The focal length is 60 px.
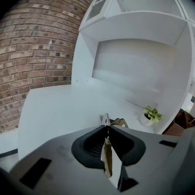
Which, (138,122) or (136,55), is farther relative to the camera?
(136,55)

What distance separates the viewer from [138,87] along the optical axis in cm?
40.9

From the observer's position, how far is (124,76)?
1.565 feet

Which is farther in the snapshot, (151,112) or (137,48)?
(137,48)

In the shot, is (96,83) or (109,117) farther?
(96,83)

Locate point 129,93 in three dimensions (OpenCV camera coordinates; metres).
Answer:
(0.236, -0.030, 0.389)

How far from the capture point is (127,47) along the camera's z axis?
0.384 metres

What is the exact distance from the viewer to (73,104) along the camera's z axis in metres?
0.264

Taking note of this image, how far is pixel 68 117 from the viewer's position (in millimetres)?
188

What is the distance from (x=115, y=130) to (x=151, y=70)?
1.709 ft

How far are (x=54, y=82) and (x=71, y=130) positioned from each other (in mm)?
574

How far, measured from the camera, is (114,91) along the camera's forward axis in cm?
47.0

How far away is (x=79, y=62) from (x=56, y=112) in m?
0.469

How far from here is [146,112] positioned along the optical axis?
22.0 centimetres

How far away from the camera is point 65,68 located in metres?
0.534

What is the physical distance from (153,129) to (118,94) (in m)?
0.338

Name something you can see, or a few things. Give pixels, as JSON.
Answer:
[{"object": "clip", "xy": [104, 119]}]

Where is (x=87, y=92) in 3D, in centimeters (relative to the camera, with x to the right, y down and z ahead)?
(-7.5, -4.1, 42.3)
